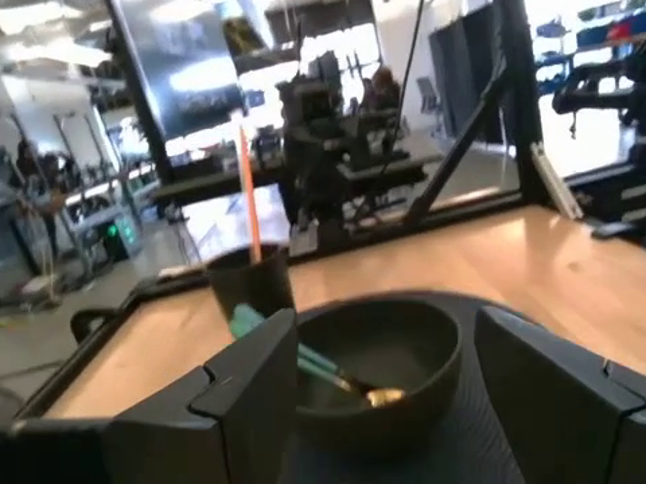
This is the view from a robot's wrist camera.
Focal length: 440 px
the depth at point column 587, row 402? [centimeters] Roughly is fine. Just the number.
6
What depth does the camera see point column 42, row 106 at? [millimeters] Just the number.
4968
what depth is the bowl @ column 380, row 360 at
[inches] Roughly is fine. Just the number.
15
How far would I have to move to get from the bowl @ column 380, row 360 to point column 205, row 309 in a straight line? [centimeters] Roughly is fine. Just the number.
38
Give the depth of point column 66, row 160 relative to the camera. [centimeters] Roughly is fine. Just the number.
498
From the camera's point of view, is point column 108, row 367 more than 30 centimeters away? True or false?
true
